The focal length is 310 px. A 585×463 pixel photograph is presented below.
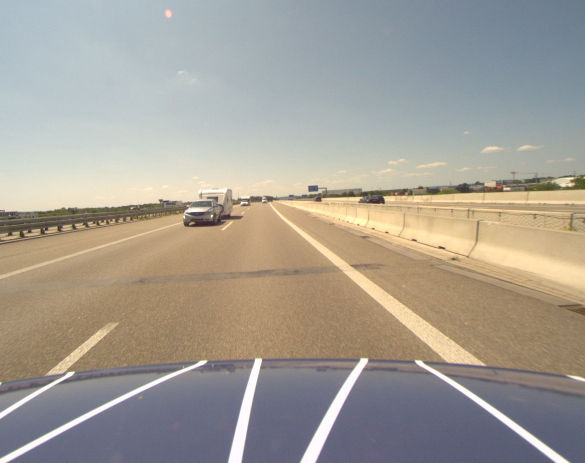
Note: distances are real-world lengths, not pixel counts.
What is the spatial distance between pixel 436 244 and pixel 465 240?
109cm

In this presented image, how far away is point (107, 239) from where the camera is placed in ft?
43.3

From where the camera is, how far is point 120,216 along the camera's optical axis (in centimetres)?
2257

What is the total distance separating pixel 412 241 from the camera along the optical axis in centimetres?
980

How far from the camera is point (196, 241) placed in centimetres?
1223

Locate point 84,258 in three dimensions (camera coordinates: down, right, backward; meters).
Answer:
(0.83, -6.30, -8.88)

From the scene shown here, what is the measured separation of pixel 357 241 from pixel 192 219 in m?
10.2

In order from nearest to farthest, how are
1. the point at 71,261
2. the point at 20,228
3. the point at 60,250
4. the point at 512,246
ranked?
the point at 512,246
the point at 71,261
the point at 60,250
the point at 20,228

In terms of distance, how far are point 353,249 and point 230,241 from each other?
16.0ft

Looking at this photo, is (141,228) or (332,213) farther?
(332,213)

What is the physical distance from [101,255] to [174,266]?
358 cm

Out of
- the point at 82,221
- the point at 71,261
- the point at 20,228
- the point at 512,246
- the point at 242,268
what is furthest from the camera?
the point at 82,221

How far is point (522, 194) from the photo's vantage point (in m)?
32.9

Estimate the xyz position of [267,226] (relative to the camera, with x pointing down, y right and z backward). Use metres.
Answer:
(-0.30, -1.57, -18.25)

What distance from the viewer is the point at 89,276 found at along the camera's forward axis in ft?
22.2

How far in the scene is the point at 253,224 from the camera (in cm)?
1954

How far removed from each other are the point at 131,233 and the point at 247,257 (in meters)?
10.2

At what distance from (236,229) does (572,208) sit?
2583 centimetres

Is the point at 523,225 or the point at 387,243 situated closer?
the point at 523,225

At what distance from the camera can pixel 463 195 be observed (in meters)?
42.3

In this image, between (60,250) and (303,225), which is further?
(303,225)

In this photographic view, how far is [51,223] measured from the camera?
18.2 metres

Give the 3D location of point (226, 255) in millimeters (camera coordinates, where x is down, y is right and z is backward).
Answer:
(687, -2018, -9244)
